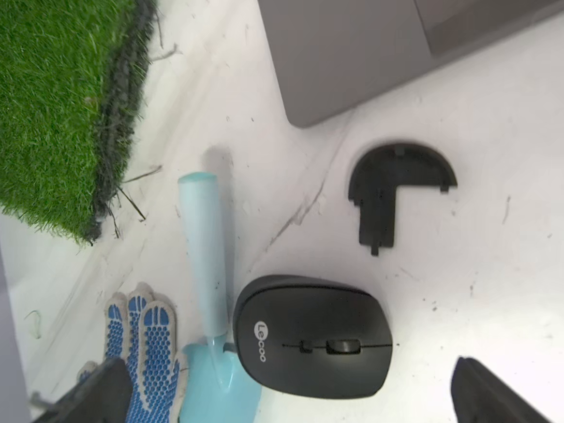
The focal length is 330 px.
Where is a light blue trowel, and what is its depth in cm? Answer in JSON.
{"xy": [210, 282], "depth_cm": 21.3}
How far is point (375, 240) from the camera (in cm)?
18.2
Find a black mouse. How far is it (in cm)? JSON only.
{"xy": [311, 337], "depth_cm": 18.0}
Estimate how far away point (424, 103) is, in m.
0.17
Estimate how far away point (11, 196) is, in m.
0.35
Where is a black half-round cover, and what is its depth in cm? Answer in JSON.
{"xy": [390, 185], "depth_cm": 17.8}
